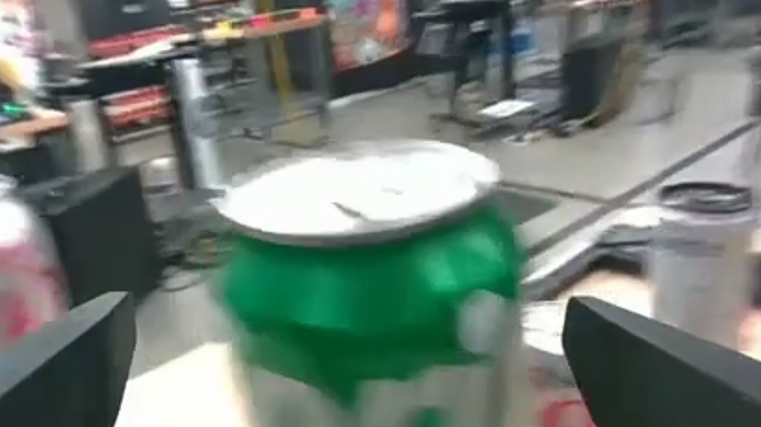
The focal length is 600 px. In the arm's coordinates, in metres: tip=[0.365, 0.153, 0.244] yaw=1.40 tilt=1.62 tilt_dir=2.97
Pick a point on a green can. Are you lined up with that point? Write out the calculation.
Green can: at (375, 342)
Where the gripper would land if lowered straight down: (358, 385)
Offset right in the picture ≈ 0.004 m
Offset up in the picture ≈ 0.004 m
Picture right, in the arm's axes = (cos(yaw), sin(yaw)) = (cos(1.40), sin(1.40)) = (0.170, 0.985)
Picture up, in the arm's axes = (-sin(yaw), cos(yaw)) = (-0.985, 0.170)
Move = offset right × picture right + offset up × picture up = 0.004 × (0.170, 0.985) + 0.004 × (-0.985, 0.170) = (-0.003, 0.005) m
New position = tip + move = (0.365, 0.153) + (-0.003, 0.005) = (0.362, 0.158) m
Distance to move = √((-0.003)² + 0.005²) = 0.006 m
Lined up (within 0.02 m)? 0.006 < 0.02, so yes
